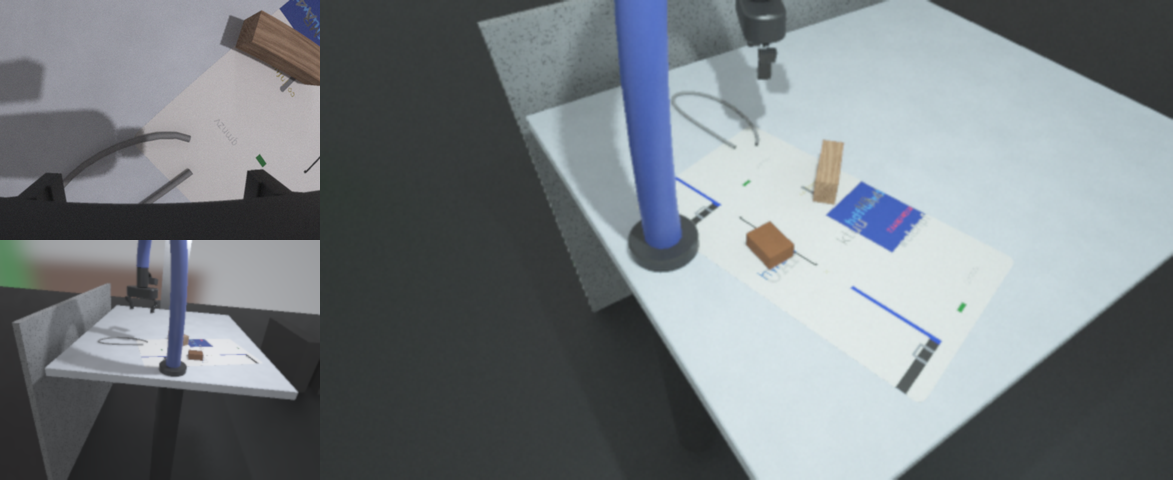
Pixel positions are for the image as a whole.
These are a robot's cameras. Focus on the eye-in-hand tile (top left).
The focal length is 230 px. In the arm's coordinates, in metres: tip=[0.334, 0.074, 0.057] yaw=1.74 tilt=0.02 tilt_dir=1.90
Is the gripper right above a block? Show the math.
Block: at (285, 49)
Where the gripper would land: (150, 132)
Gap right in the image: about 0.118 m
Gap up in the image: about 0.082 m
Image right, in the arm's axes = (cos(yaw), sin(yaw)) = (cos(1.74), sin(1.74)) = (-0.168, 0.986)
Image up, in the arm's axes = (-sin(yaw), cos(yaw)) = (-0.986, -0.168)
Move = gap right * image right + gap up * image up = 0.118 * (-0.168, 0.986) + 0.082 * (-0.986, -0.168) = (-0.101, 0.103) m
Target = tip + move = (0.334, 0.074) + (-0.101, 0.103) = (0.233, 0.177) m
Distance to move = sqrt((-0.101)^2 + 0.103^2) = 0.144 m
Lined up (within 0.02 m)? 0.144 >= 0.02, so no
